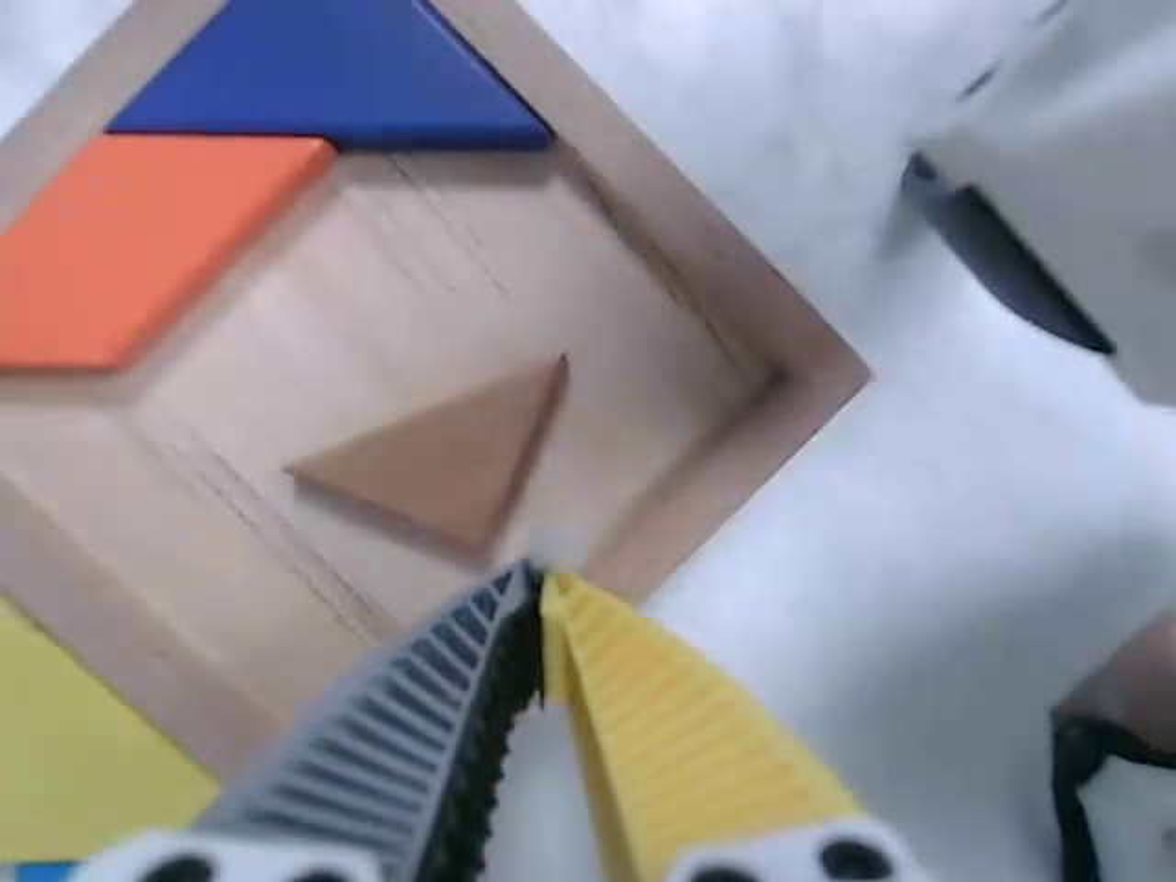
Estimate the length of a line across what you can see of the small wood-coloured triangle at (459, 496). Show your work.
Actual span ≈ 2.7 cm
Opposite edges: (424, 410), (483, 555)
Apparent span = √((483 − 424)² + (555 − 410)²) = 157 px
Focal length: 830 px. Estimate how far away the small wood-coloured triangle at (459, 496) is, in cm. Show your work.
Depth = focal length × actual span ÷ apparent span = 830 × 2.7 ÷ 157 = 14.3 cm
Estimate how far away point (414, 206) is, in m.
0.138
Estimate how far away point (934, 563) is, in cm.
14.7
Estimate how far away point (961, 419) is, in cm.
14.6
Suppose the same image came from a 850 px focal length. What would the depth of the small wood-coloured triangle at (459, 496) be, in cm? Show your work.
Depth = focal length × actual span ÷ apparent span = 850 × 2.7 ÷ 157 = 14.6 cm
